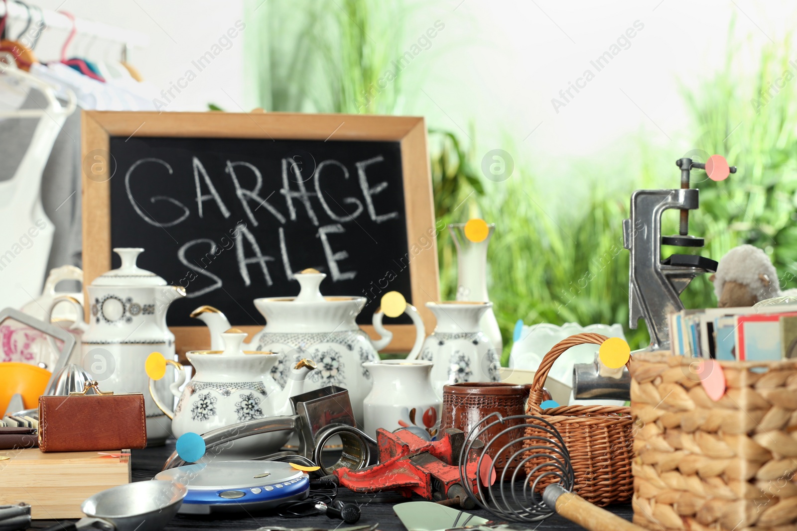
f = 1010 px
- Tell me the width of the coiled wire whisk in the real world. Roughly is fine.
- 10 centimetres, roughly.
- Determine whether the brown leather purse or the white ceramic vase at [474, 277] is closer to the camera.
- The brown leather purse is nearer.
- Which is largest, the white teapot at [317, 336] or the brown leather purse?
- The bigger one is the white teapot.
